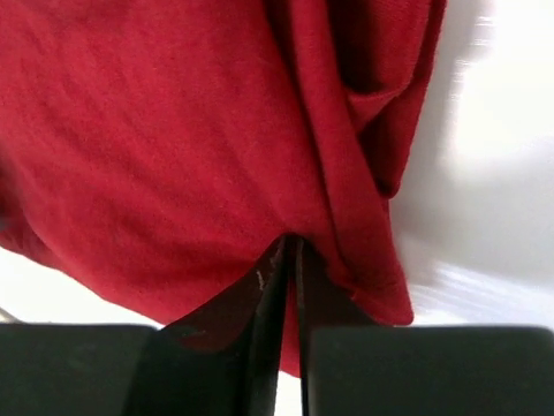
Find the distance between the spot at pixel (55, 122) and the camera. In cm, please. Roughly 17.3 centimetres.
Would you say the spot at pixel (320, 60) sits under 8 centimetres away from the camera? Nope.
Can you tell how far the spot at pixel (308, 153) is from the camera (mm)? Roughly 118 millimetres.
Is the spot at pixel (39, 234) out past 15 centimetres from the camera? Yep.
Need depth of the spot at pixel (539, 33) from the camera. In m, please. It's about 0.085 metres away.
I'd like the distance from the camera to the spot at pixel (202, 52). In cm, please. 11.6 centimetres from the camera.
